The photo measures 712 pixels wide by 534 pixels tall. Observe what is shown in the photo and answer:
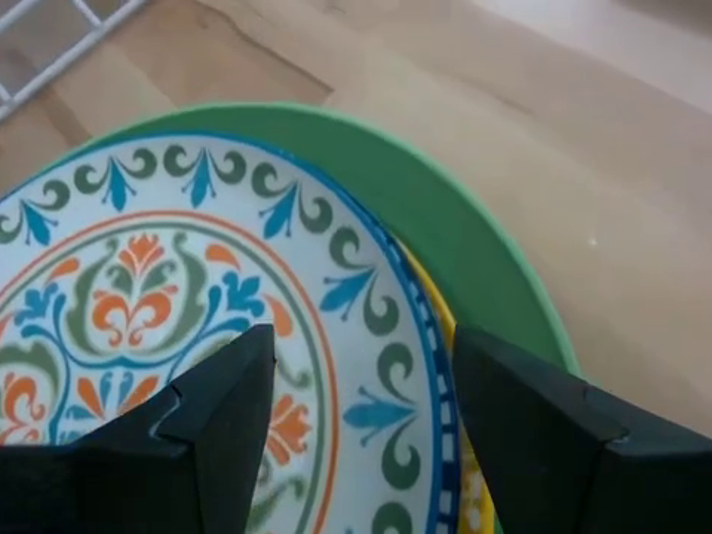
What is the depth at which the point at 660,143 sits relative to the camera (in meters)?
0.169

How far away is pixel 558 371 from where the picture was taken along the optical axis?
8.1 centimetres

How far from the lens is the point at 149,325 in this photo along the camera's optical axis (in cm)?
14.9

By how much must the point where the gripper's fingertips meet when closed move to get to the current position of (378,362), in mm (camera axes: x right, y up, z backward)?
(0, -6, -12)

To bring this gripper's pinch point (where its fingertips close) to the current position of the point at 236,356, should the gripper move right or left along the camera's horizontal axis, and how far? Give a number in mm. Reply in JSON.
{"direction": "left", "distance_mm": 27}

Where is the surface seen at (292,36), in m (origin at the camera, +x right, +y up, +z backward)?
(-0.032, 0.116, -0.239)

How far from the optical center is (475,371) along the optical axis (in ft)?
0.307

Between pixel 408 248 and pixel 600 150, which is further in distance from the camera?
pixel 600 150

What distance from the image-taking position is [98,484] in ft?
0.123

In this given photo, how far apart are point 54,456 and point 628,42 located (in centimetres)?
22.5

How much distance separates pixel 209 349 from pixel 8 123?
230 mm

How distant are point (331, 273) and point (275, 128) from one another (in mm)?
58

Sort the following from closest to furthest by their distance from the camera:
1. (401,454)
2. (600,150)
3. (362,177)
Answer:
(401,454), (362,177), (600,150)

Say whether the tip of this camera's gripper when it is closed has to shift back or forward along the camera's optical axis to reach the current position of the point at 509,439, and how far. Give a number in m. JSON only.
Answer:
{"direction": "back", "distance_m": 0.029}

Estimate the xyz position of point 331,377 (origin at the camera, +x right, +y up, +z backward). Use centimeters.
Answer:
(-0.7, -2.9, -12.6)

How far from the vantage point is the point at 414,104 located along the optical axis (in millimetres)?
202

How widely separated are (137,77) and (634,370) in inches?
10.47

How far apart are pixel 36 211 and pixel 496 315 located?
16.3 cm

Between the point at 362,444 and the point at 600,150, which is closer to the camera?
the point at 362,444

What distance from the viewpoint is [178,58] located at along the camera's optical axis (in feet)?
0.832

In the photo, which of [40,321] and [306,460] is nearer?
[306,460]

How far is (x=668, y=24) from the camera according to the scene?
18.8 cm

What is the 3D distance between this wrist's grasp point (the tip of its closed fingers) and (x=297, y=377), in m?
0.032

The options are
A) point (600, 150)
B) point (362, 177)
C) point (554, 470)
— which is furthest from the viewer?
point (600, 150)

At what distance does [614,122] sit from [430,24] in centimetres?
9.3

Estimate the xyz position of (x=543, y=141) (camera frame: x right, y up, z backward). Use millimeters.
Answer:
(69, 46, -180)

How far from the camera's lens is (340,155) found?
146 mm
